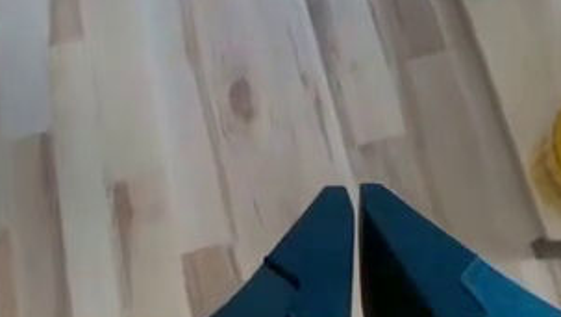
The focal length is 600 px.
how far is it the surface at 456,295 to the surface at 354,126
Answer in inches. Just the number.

14.2

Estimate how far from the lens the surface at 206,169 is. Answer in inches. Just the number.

17.4

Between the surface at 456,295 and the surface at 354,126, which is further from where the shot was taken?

surface at 354,126

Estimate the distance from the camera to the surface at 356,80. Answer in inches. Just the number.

16.9

